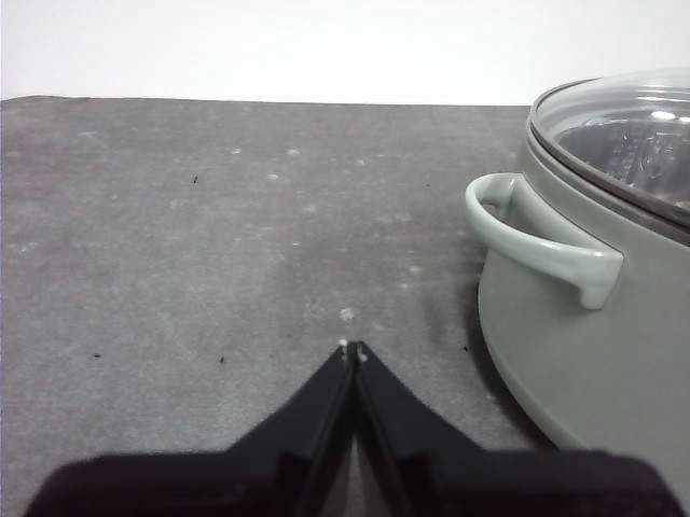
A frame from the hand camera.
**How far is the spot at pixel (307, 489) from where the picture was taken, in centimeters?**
7.3 cm.

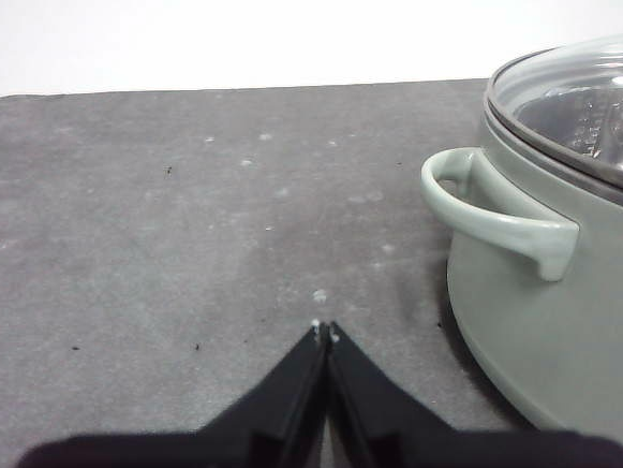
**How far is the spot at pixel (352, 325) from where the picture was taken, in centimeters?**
30.7 cm.

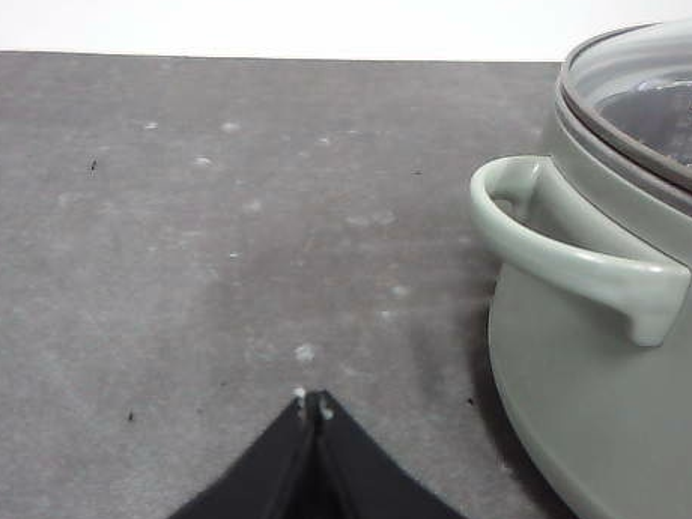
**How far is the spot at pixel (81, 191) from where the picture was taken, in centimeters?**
45.7 cm.

